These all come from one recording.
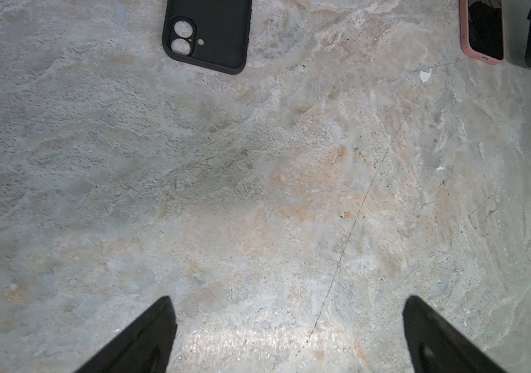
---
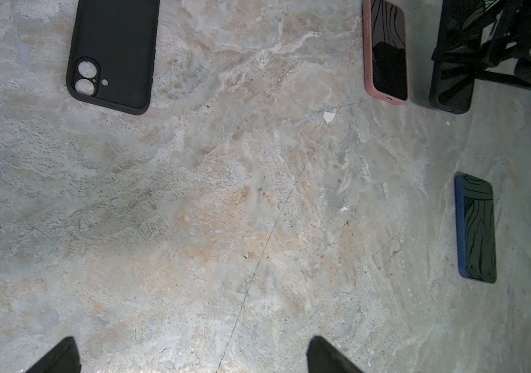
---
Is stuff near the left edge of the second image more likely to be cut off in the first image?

no

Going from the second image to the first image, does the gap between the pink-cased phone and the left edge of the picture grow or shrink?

grow

